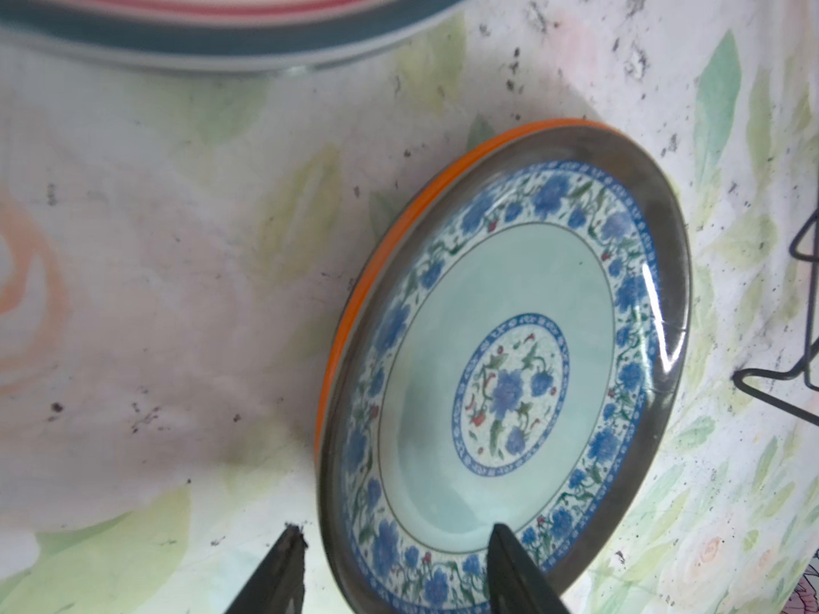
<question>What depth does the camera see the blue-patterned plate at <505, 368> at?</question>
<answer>13.1 cm</answer>
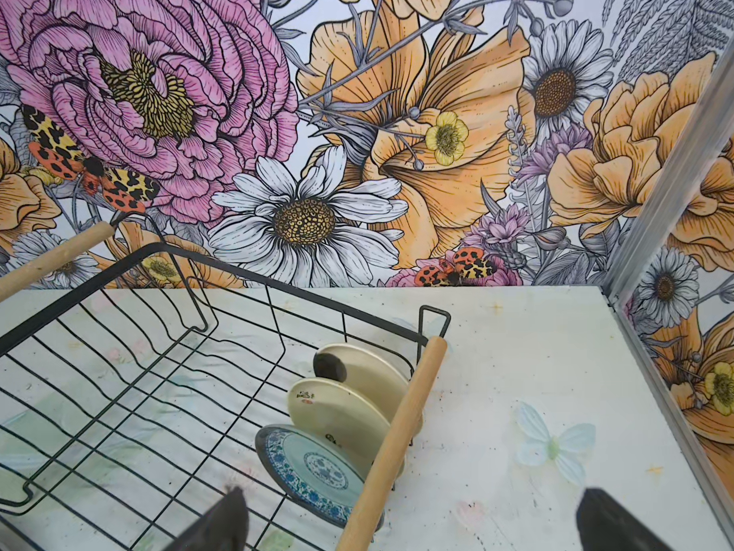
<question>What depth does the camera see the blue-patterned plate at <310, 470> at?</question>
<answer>36.4 cm</answer>
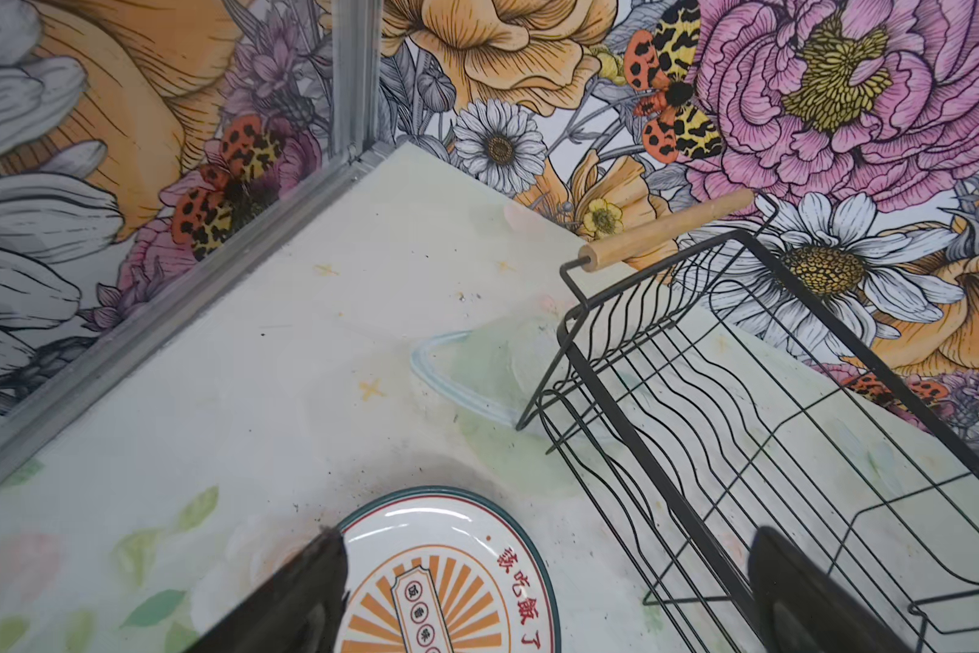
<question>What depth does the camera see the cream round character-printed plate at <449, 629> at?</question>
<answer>27.1 cm</answer>
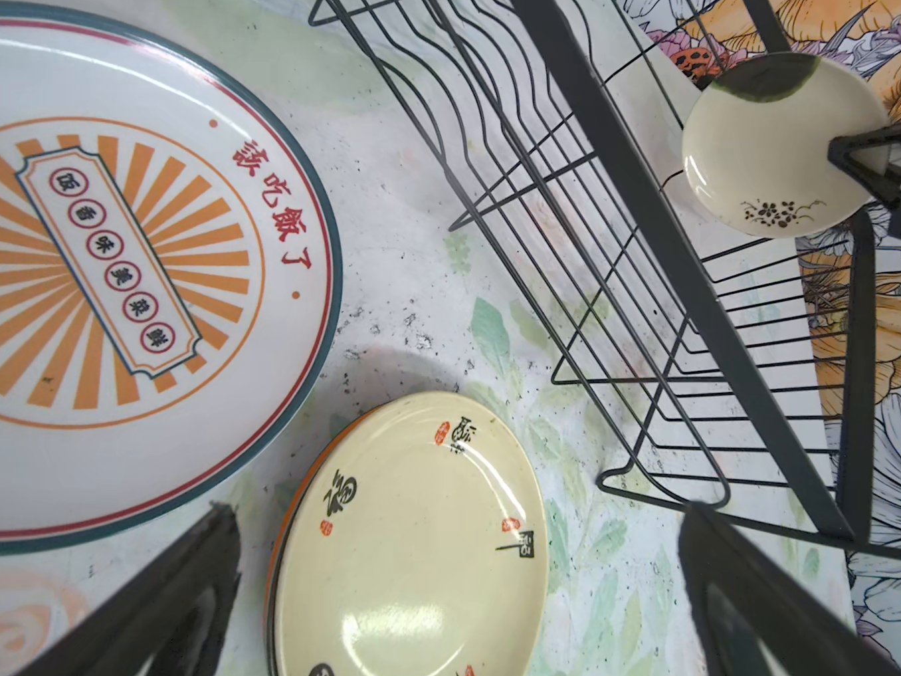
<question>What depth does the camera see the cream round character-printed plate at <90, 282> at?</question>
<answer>16.7 cm</answer>
